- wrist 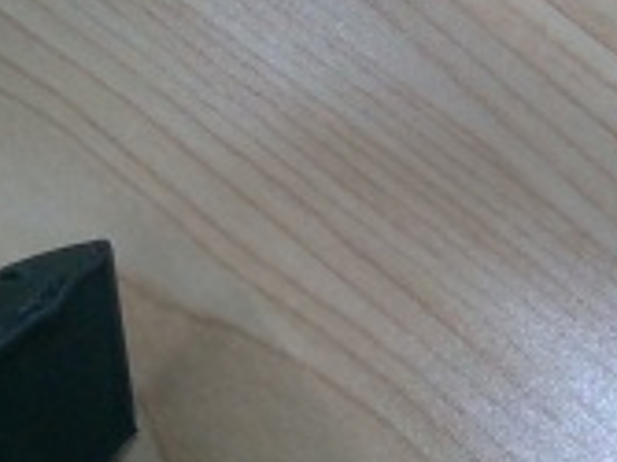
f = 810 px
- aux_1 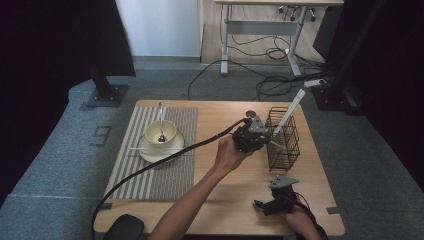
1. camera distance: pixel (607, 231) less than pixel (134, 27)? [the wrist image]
yes
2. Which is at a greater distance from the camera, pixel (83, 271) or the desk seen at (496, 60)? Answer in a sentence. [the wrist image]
I'd go with the desk seen at (496, 60).
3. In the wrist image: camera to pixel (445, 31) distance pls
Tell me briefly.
About 4.7 inches.
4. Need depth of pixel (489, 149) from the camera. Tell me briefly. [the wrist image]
About 4.3 inches.
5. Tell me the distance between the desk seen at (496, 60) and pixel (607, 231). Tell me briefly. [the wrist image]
Just about 1.2 inches.
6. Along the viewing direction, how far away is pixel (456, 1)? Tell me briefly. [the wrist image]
Roughly 4.8 inches.
